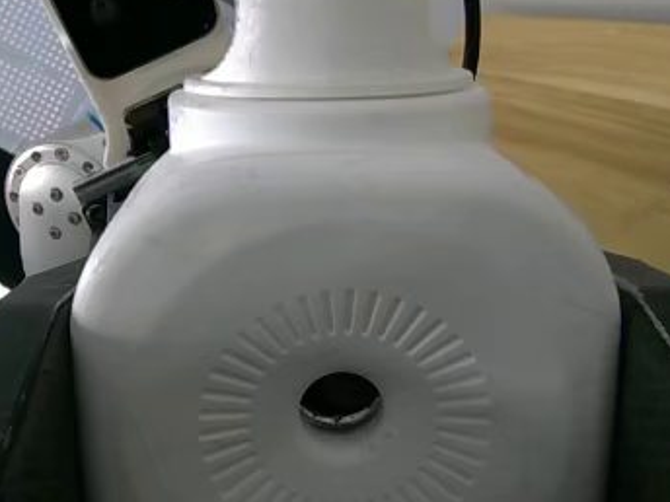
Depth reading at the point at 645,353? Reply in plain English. The z-distance from the camera to the point at 645,353 is 7.9 cm.
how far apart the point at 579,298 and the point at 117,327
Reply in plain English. A straight line from the point at 579,298 to the point at 117,327 would be 4.6 cm long.
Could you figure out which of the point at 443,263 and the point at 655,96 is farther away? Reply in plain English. Of the two, the point at 443,263 and the point at 655,96, the farther is the point at 655,96.
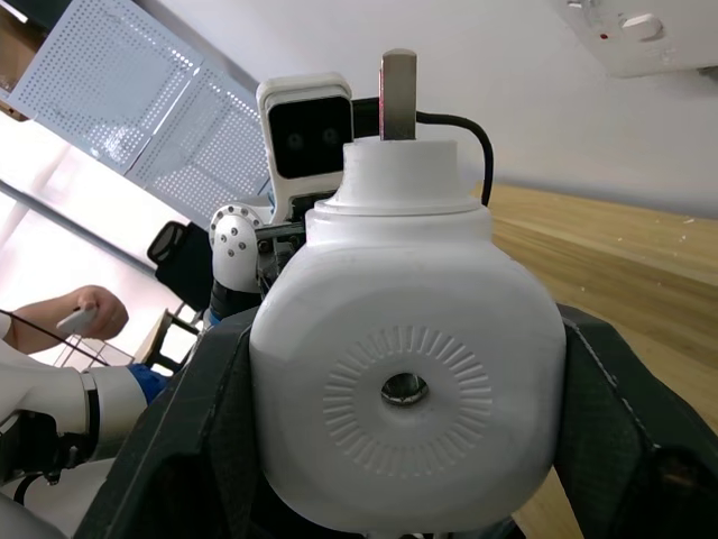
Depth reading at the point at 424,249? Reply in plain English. The z-distance from the camera to the point at 424,249 is 7.7 cm.
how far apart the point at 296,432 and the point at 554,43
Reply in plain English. A straight line from the point at 296,432 to the point at 554,43 would be 35.3 cm long.
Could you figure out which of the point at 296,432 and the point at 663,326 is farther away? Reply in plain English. Of the two, the point at 296,432 and the point at 663,326, the farther is the point at 663,326.
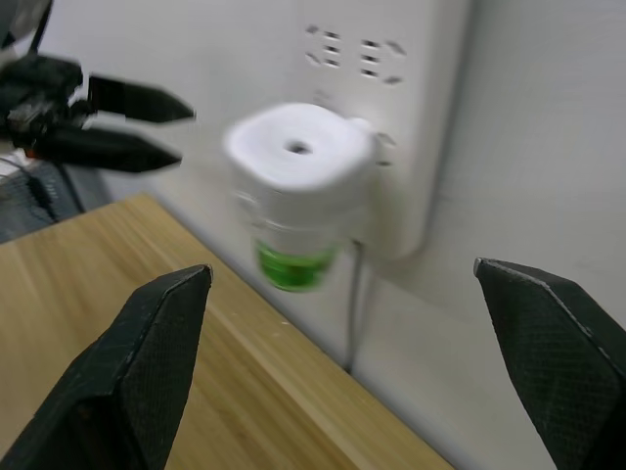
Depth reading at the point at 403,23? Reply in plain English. The z-distance from the camera to the point at 403,23 is 16.2 cm.
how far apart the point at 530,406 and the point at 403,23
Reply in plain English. A straight line from the point at 530,406 to the point at 403,23 would be 15.1 cm long.
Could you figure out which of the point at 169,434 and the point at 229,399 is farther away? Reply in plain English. Of the two, the point at 169,434 and the point at 229,399, the farther is the point at 229,399.
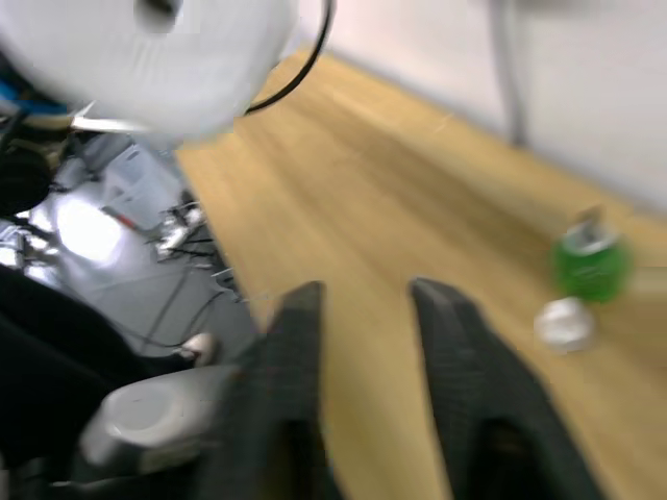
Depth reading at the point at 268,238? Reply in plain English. The z-distance from the camera to the point at 268,238 is 45.6 cm.
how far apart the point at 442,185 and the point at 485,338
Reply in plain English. A straight line from the point at 442,185 to the point at 485,338 would be 32.5 cm long.
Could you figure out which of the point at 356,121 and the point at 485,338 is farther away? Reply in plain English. Of the two, the point at 356,121 and the point at 485,338, the farther is the point at 356,121.
